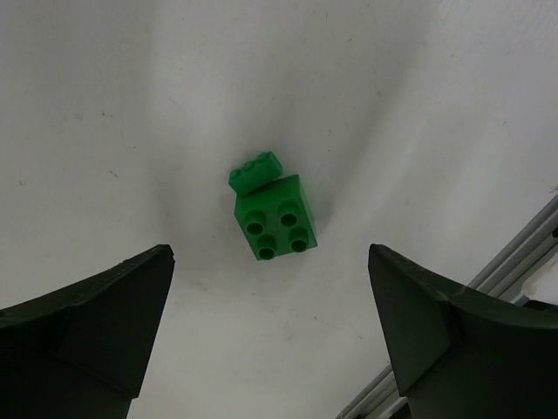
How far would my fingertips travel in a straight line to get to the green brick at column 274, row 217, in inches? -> 0.6
